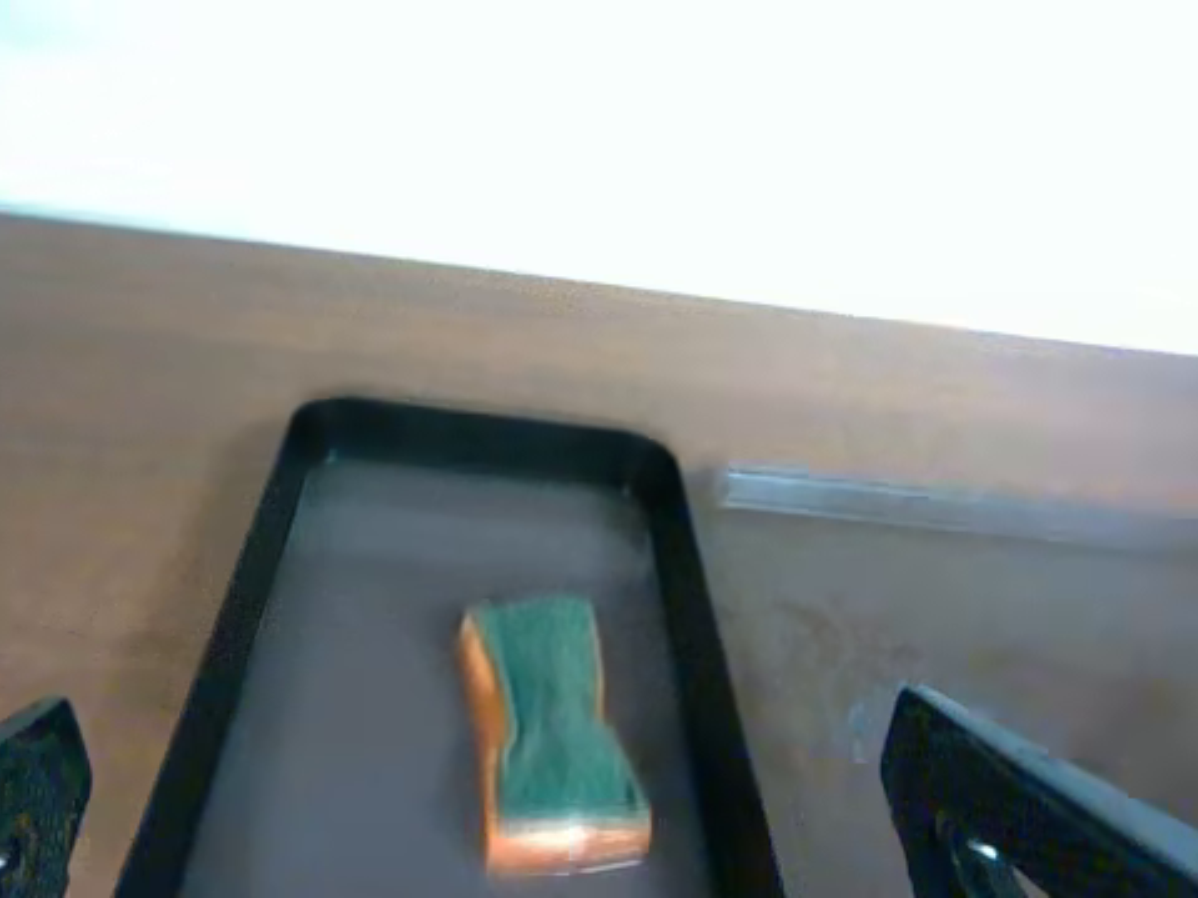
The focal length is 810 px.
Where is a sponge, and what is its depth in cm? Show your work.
Pixel: (565, 796)
Opposite edges: (479, 743), (611, 727)
Size in pixels = sqrt((611 - 479)^2 + (743 - 727)^2) = 133 px
Physical size ≈ 4.6 cm
Distance from the camera = focal length * physical size / size in pixels = 810 * 4.6 / 133 = 28.0 cm
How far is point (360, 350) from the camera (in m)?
0.512
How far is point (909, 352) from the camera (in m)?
0.618
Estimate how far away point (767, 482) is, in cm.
44.3
